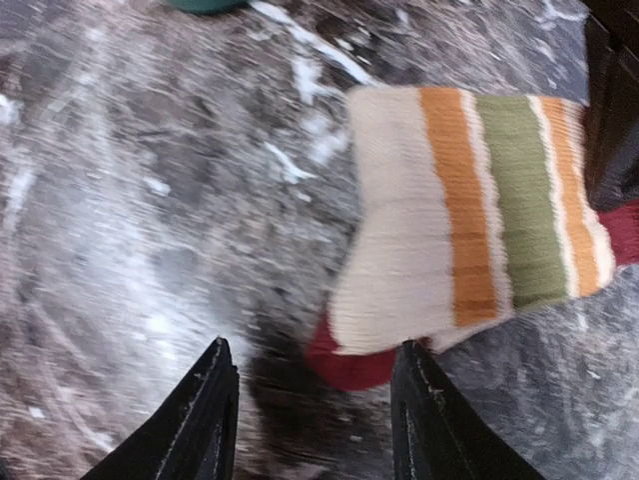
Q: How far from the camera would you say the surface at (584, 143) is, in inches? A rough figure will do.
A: It's 4 inches away.
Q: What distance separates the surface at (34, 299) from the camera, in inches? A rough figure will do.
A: About 4 inches.
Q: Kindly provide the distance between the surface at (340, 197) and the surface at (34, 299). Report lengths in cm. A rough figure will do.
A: Roughly 12 centimetres in a straight line.
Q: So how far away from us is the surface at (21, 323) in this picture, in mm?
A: I'd estimate 99 millimetres.
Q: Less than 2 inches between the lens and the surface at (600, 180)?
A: nope
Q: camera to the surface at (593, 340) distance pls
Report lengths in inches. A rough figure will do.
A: Somewhere near 5 inches.
